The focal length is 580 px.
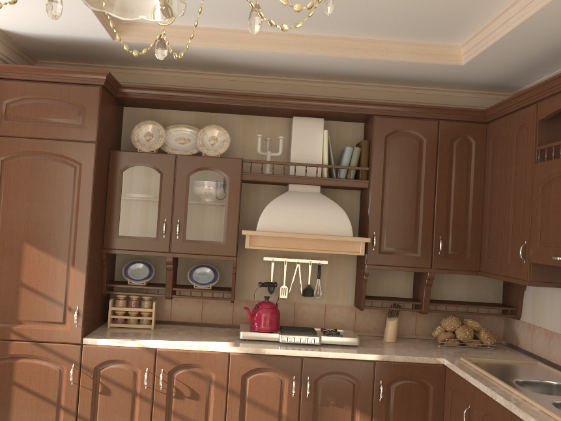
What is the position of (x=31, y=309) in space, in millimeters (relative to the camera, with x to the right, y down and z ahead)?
(-1364, 541, 3134)

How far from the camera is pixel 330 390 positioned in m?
3.22

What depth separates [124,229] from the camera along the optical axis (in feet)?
11.4

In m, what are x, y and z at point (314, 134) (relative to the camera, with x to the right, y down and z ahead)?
(0.21, -0.48, 3.67)

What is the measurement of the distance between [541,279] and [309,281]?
1.40 metres

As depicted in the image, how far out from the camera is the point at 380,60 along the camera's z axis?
131 inches

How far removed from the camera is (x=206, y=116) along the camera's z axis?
12.5 feet

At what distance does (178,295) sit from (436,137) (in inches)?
73.5

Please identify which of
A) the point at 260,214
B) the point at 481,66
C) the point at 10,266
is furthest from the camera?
the point at 260,214

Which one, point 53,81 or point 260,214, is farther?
point 260,214

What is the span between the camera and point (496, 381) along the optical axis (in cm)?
280

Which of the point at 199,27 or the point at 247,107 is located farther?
the point at 247,107

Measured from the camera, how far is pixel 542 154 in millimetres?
3012

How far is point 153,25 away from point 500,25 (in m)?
1.82

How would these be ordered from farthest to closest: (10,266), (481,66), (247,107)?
(247,107), (481,66), (10,266)

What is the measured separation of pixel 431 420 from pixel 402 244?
1.02 meters

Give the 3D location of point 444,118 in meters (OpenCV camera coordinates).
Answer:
(1.01, -0.57, 3.59)

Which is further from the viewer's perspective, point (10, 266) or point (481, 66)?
point (481, 66)

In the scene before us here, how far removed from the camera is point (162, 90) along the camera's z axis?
3474 millimetres

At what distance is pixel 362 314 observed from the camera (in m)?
3.84

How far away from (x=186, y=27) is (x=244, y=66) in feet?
1.65

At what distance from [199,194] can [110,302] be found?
0.85 meters

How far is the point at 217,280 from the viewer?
3643mm
